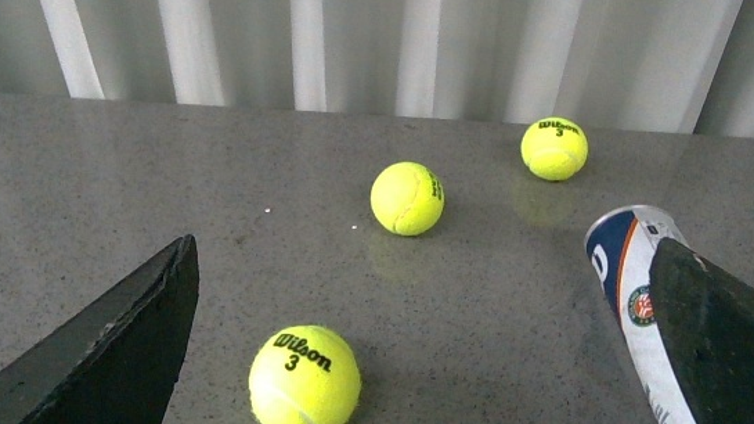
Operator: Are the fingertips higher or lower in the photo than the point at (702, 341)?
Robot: Higher.
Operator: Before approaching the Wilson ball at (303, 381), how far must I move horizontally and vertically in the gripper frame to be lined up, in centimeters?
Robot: Left: 4.6 centimeters; down: 20.8 centimeters.
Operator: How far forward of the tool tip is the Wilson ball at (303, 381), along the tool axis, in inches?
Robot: Around 5.1 inches.
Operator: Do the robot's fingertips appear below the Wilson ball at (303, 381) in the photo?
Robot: No.
